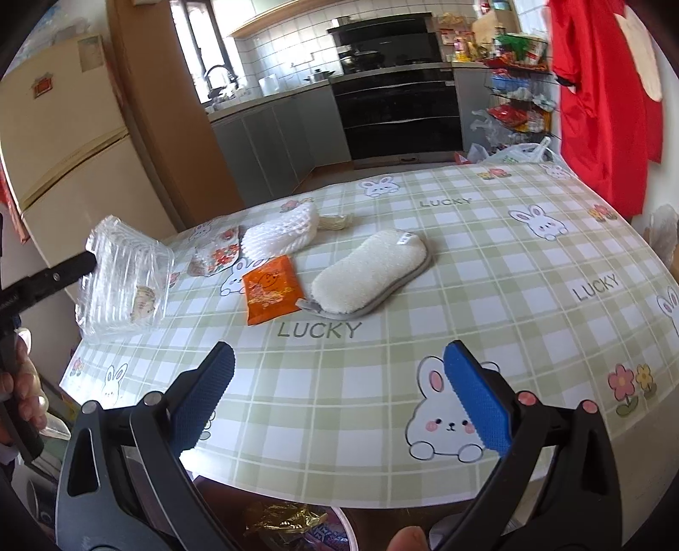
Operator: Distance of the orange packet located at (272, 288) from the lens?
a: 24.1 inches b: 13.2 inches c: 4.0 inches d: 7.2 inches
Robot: b
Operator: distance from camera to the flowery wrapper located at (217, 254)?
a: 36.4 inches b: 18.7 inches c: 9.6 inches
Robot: b
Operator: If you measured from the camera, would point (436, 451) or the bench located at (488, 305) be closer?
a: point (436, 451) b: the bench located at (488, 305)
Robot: a
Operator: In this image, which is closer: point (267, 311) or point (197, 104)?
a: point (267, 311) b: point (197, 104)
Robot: a
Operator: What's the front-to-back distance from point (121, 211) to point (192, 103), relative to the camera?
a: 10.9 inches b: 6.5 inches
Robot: b
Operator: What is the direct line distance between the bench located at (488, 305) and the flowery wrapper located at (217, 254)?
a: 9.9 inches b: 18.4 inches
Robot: b
